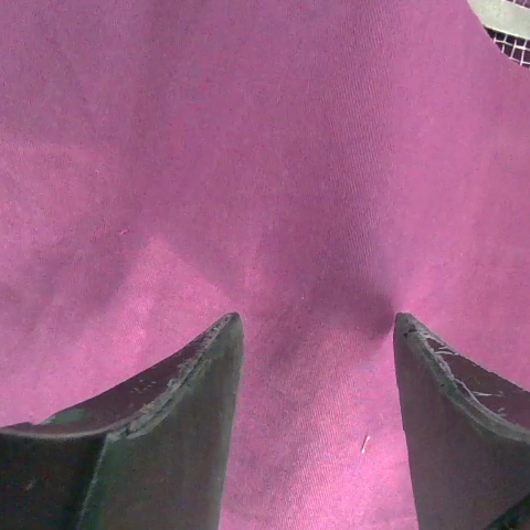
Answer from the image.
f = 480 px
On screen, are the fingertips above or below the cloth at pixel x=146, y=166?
below

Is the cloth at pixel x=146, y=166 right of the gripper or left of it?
left

